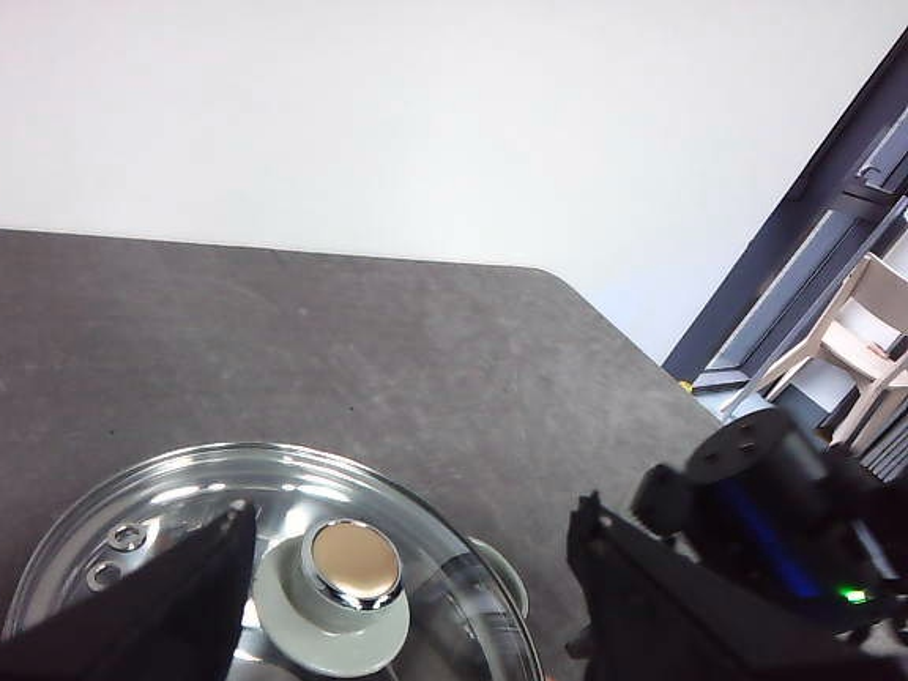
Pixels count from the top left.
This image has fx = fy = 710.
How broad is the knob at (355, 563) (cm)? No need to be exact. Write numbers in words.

Six centimetres

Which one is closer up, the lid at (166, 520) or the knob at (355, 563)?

The knob

